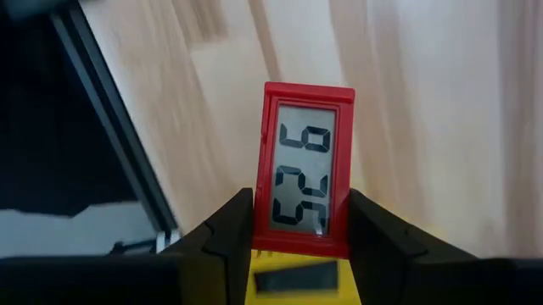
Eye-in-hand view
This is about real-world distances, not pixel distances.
<question>How far is it from the point at (316, 24) over to the point at (174, 260)?</question>
<answer>around 15.9 cm</answer>
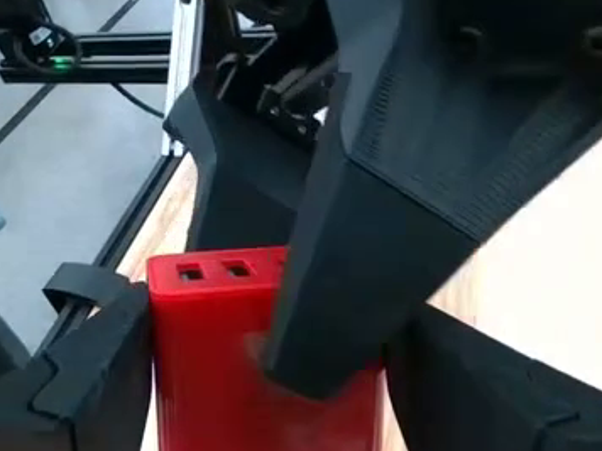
<question>How far is it from the point at (296, 397) over to the point at (95, 384)?</question>
<answer>around 4.6 cm</answer>
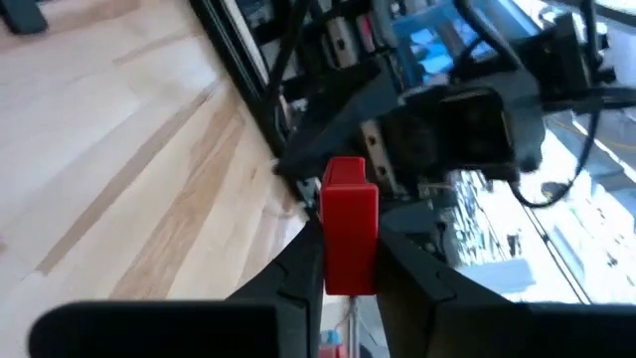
<question>How far is it from the point at (503, 122) over to the point at (225, 234)?</question>
<answer>around 32.4 cm</answer>
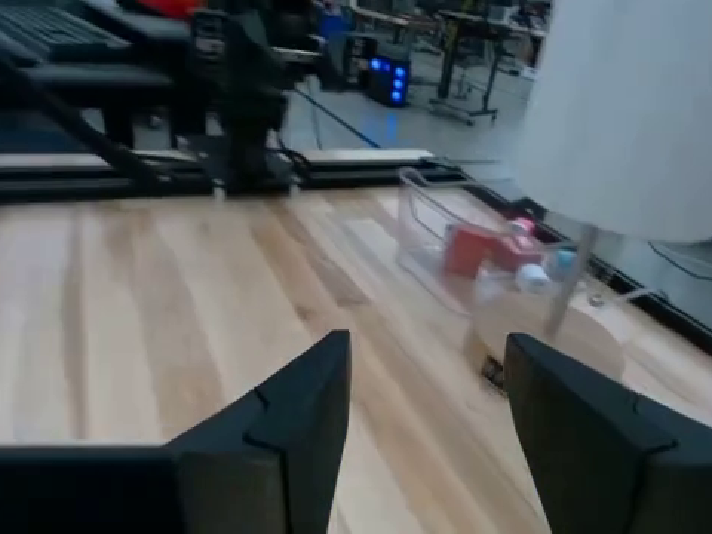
<question>How far is it from the point at (423, 180) over to the point at (484, 445)?</question>
<answer>around 55.2 cm</answer>
